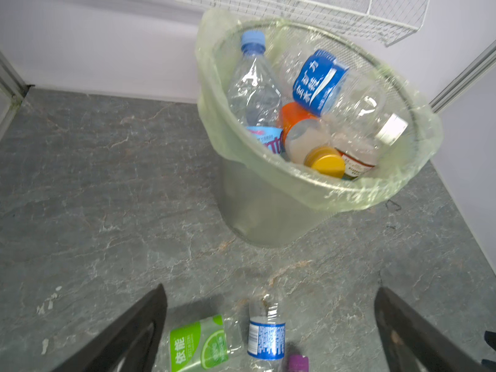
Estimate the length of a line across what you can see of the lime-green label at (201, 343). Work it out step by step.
Real size ≈ 7.4 cm
Edge pixels: (169, 350), (225, 339)
Size in pixels = sqrt((225 - 169)^2 + (350 - 339)^2) = 57 px
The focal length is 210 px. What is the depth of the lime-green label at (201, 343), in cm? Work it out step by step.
Distance from the camera = focal length * real size / size in pixels = 210 * 7.4 / 57 = 27.3 cm
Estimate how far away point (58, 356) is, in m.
0.292
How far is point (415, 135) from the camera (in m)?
0.247
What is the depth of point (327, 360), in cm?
36.4
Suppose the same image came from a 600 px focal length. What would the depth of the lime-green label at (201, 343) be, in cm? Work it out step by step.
Distance from the camera = focal length * real size / size in pixels = 600 * 7.4 / 57 = 77.9 cm
